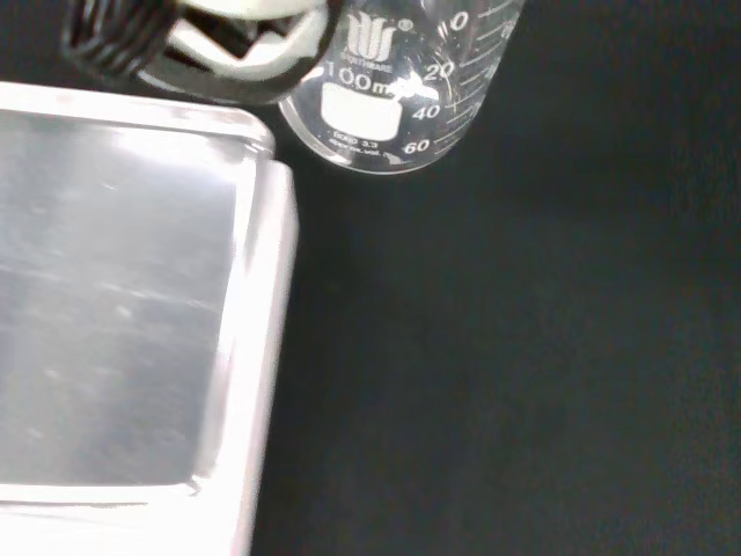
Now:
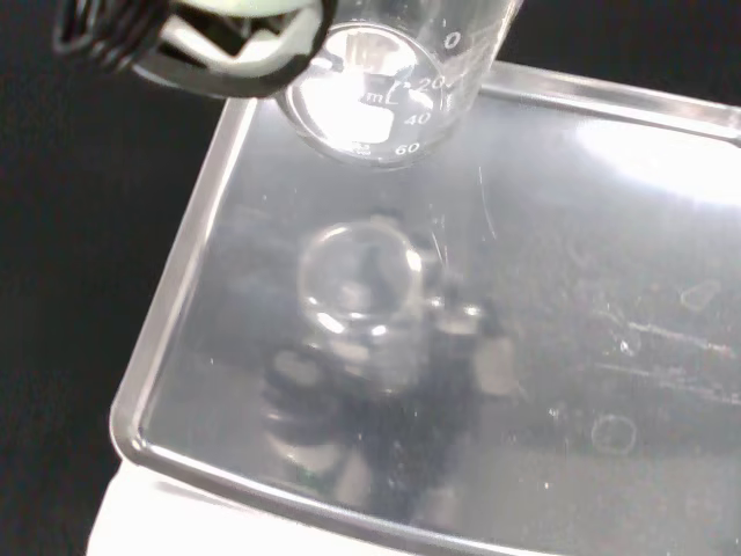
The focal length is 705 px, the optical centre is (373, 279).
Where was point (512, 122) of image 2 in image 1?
[67, 139]
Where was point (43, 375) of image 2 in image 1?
out of view
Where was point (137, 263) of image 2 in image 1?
out of view
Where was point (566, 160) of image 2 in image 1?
[111, 167]
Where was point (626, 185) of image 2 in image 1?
[160, 184]
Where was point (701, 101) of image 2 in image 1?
[226, 111]
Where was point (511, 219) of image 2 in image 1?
[55, 219]
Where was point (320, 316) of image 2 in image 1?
out of view
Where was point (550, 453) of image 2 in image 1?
[61, 408]
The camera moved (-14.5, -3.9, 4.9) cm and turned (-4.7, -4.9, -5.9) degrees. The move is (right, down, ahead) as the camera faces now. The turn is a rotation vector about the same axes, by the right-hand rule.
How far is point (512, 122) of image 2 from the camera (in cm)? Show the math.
Match in image 1: (67, 139)
Lens distortion: small
With the camera's turn undone = (67, 139) rotated by (4.7, 4.9, 5.9) degrees = (149, 56)
Shift in x = 149 - 512 = -363 px
Pixels from centre = 149 - 373 = -224 px
Depth = (focal length × move right - pixels from centre × move ahead) / shift = (705 × (-14.5) - (-224) × 4.9) / (-363) = (-10222.5 - (-1097.6)) / (-363) = -9124.9 / (-363) = 25.1 cm
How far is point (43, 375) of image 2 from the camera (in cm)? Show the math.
Match in image 1: out of view, so can't triangulate
Depth by eye ≈ 22.4 cm
